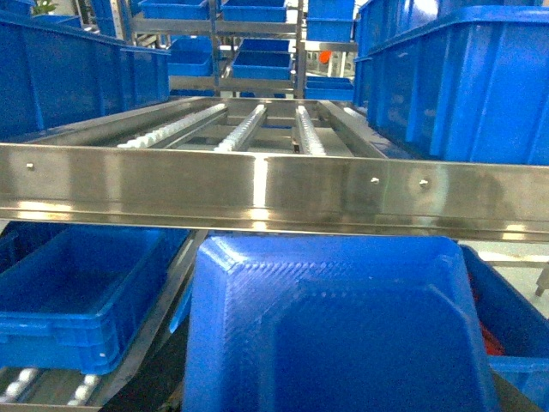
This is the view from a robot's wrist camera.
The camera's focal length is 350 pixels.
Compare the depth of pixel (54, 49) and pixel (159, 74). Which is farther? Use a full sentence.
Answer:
Measured from the camera, the farther of pixel (54, 49) and pixel (159, 74) is pixel (159, 74).
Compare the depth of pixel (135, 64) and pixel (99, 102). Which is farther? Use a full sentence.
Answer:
Measured from the camera, the farther of pixel (135, 64) and pixel (99, 102) is pixel (135, 64).
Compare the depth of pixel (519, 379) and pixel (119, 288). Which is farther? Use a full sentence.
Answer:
Measured from the camera, the farther of pixel (519, 379) and pixel (119, 288) is pixel (119, 288).
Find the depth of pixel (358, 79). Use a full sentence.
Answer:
The distance between the lens and pixel (358, 79) is 111.0 centimeters.
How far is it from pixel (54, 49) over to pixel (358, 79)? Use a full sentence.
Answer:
The estimated distance from pixel (358, 79) to pixel (54, 49) is 83.8 centimeters.
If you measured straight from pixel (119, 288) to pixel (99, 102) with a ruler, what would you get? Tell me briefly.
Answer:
Straight-line distance, pixel (119, 288) to pixel (99, 102): 41.2 centimeters.
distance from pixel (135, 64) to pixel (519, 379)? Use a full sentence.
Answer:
A straight line from pixel (135, 64) to pixel (519, 379) would be 116.2 centimeters long.
